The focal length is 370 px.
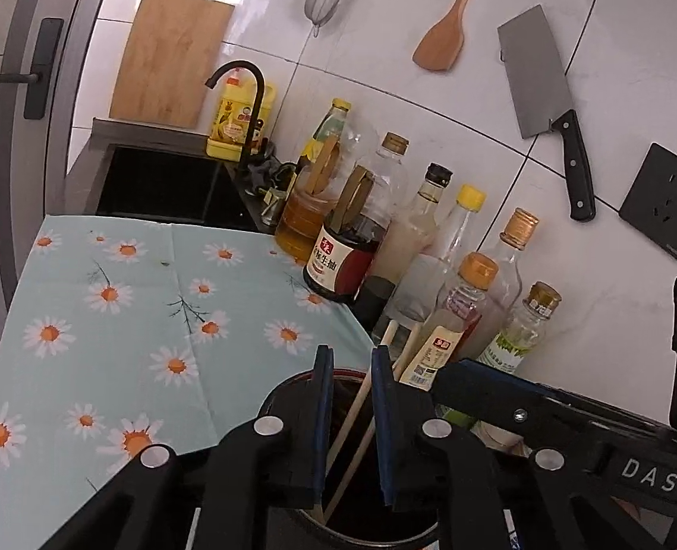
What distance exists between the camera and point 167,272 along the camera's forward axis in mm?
462

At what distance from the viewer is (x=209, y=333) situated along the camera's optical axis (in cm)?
40.4

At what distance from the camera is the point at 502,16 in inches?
15.44

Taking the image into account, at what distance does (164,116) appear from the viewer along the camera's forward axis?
842mm

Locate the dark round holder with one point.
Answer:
(353, 517)

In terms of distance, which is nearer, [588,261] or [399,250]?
[588,261]

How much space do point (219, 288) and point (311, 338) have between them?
0.461ft

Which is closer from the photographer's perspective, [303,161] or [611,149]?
[611,149]

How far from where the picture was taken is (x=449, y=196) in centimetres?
48.2

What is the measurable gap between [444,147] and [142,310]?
46.0 centimetres

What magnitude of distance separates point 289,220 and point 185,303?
257mm

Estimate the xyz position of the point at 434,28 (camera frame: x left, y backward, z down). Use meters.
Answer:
(-0.153, -0.490, -0.406)

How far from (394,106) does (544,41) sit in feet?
0.982

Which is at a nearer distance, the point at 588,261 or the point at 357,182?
the point at 588,261

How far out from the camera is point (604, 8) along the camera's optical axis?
263 mm

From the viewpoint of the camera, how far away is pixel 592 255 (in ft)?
1.043

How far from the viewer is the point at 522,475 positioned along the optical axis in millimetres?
65

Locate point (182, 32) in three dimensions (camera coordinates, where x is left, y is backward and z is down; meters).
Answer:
(0.408, -0.725, -0.614)
